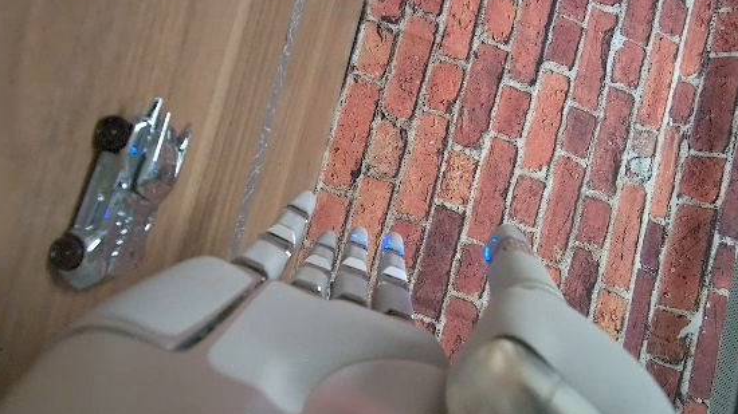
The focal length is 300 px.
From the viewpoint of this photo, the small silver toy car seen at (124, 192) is 12.1 cm away.
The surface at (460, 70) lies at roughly 56.3 cm from the camera.
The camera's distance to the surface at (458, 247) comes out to 52.8 cm.
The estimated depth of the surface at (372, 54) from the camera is 56.0 cm.
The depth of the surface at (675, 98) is 58.7 cm.
